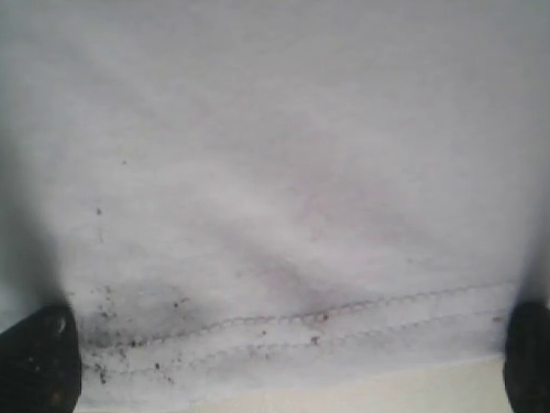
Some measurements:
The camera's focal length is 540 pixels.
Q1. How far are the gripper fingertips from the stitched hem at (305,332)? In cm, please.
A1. 0.3 cm

